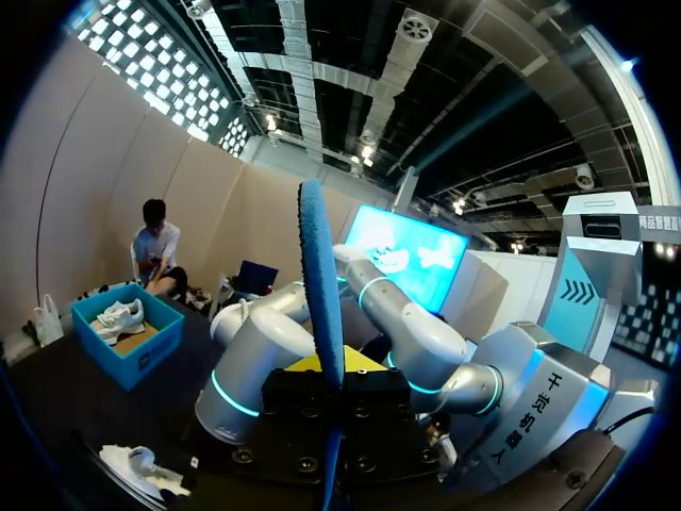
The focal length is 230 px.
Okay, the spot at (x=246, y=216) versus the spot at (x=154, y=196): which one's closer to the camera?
The spot at (x=154, y=196).
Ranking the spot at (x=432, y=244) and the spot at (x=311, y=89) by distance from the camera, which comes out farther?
The spot at (x=311, y=89).
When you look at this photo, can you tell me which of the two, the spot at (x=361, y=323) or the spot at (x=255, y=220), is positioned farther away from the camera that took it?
The spot at (x=255, y=220).
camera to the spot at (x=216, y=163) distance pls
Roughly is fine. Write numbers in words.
Two hundred eighteen centimetres.
